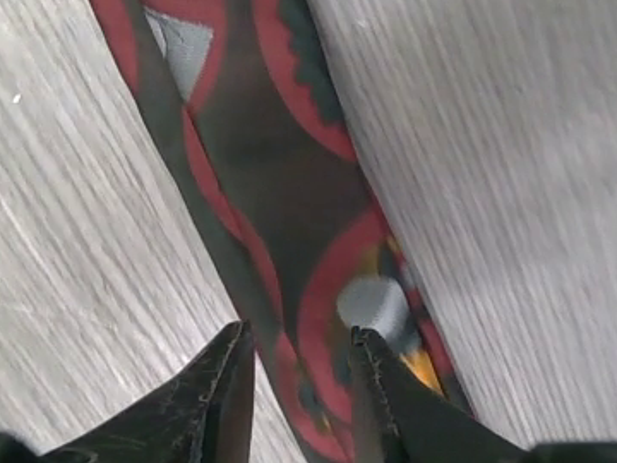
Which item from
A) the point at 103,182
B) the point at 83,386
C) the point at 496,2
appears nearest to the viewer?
the point at 496,2

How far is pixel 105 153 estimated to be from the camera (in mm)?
168

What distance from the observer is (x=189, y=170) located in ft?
0.552

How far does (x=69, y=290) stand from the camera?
18.5cm

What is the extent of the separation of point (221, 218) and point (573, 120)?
8.9cm

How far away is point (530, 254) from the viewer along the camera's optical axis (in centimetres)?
17.4

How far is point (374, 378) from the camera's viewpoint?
109 mm

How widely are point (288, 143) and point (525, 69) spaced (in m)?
0.057

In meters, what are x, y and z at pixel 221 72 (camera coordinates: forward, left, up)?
(0.157, 0.020, 0.036)

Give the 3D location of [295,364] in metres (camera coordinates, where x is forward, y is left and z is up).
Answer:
(0.190, 0.004, -0.038)

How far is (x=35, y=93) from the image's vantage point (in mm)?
163

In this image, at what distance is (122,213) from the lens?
17.4cm

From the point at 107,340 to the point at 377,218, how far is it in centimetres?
8.5

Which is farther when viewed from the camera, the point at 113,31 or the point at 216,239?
the point at 216,239

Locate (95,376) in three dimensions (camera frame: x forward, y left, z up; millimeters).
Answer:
(196, 63, -43)

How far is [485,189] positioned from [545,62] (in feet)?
0.107

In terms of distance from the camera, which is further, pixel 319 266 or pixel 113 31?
pixel 319 266

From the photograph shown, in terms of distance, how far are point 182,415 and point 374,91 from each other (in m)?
0.095

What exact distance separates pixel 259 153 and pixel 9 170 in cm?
6.4

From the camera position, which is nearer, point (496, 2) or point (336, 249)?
point (496, 2)

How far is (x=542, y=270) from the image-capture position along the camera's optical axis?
175 mm

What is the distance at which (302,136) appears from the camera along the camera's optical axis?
16.3 centimetres

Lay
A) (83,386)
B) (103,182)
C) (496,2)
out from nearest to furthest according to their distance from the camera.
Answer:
(496,2)
(103,182)
(83,386)
